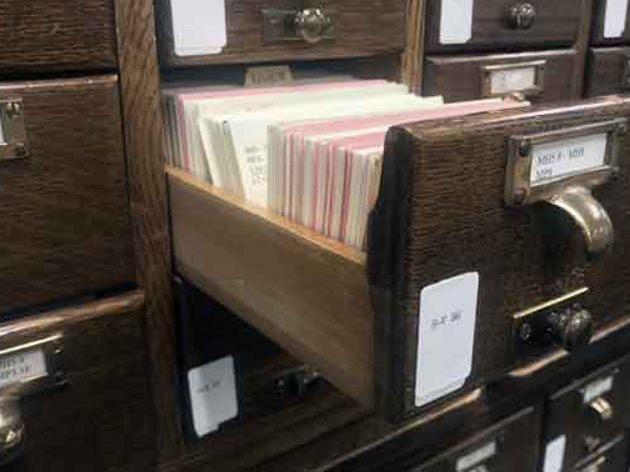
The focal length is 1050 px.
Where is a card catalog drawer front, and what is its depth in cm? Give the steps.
Pixel: (501, 76)
Edges: (424, 78), (573, 75)
Size in the image = √((573 − 424)² + (78 − 75)²) = 149 px
True size ≈ 11.5 cm
Distance = focal length × true size / size in the image = 1050 × 11.5 / 149 = 81.0 cm
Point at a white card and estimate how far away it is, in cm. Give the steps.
Pixel: (445, 336)
Edges: (429, 402), (459, 275)
Size in the image = √((459 − 429)² + (402 − 275)²) = 130 px
True size ≈ 6.4 cm
Distance = focal length × true size / size in the image = 1050 × 6.4 / 130 = 51.7 cm
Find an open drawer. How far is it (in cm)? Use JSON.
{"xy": [449, 249], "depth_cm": 50.3}
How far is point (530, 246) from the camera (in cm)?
54.2
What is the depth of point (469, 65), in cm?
78.9
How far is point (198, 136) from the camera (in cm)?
64.9
